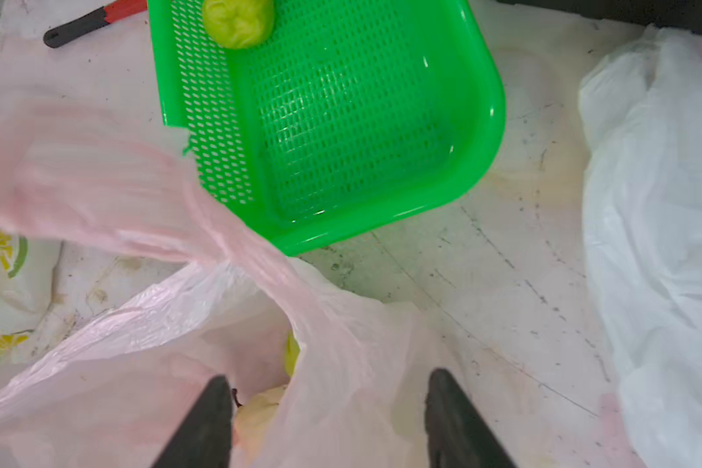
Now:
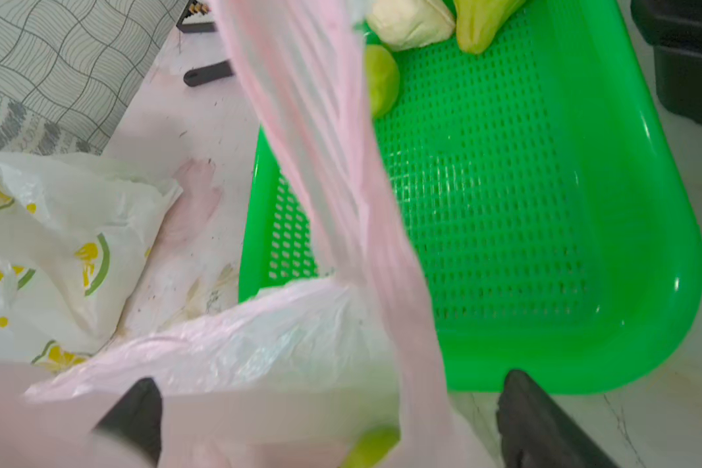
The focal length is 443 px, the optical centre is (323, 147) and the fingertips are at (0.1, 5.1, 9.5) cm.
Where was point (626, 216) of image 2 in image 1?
[458, 80]
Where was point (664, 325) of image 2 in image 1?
[486, 144]
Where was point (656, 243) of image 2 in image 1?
[477, 94]
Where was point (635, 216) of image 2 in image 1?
[463, 79]
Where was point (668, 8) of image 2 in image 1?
out of view
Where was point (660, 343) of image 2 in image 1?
[485, 156]
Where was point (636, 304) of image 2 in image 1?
[470, 138]
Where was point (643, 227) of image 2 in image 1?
[468, 85]
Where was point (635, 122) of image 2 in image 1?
[454, 11]
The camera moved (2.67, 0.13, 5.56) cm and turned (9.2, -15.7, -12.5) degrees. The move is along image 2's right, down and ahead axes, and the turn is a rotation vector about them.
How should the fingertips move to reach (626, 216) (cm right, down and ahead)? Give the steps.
Same point in image 1: (458, 80)
Lens distortion: small, but non-square pixels can throw off triangulation
Depth by eye ≈ 24.0 cm
Right of the camera ≈ 16.4 cm
Down from the camera ≈ 3.5 cm
Offset = (right, down, depth) - fingertips = (16.4, 3.5, 24.0) - (0.1, 5.1, 9.5) = (16.3, -1.6, 14.5) cm
Between the fingers? no
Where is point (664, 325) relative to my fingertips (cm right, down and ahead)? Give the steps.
Same point in image 1: (486, 144)
Lens distortion: small, but non-square pixels can throw off triangulation
Depth by eye ≈ 18.9 cm
Right of the camera ≈ 14.6 cm
Down from the camera ≈ 7.1 cm
Offset = (right, down, depth) - fingertips = (14.6, 7.1, 18.9) - (0.1, 5.1, 9.5) = (14.5, 2.0, 9.4) cm
Between the fingers? no
